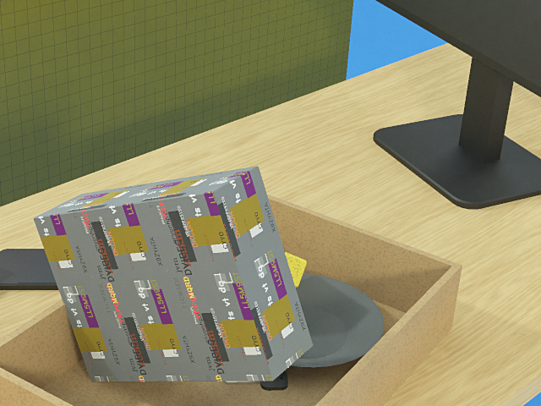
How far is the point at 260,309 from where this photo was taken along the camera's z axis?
83.3cm

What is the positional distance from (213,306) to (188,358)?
0.204 feet

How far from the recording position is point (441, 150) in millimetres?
1393

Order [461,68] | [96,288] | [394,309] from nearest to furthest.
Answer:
[96,288]
[394,309]
[461,68]

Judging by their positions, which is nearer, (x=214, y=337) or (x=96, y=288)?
(x=214, y=337)

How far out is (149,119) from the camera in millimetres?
1729

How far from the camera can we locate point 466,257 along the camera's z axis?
1.19 m

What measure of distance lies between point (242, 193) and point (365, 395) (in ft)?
0.70

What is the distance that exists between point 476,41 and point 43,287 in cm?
60.5

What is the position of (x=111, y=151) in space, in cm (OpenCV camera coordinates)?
(-25.0, -8.0, 169.7)

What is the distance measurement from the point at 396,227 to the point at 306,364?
31.2 cm

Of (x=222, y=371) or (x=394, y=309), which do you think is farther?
(x=394, y=309)

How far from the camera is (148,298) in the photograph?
88.1 cm

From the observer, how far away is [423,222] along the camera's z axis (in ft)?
4.10

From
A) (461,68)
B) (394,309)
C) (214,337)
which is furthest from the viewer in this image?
(461,68)

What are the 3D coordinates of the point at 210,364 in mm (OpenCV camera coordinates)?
(-48, 130, 868)

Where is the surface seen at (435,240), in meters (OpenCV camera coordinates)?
(0.186, 0.042, 1.215)

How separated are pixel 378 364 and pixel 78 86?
0.84m

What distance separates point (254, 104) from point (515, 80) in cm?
70.5

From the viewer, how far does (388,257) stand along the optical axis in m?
1.07

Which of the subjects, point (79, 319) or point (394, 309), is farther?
point (394, 309)

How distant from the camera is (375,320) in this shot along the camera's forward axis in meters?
1.04

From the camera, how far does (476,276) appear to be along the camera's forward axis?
3.791 feet
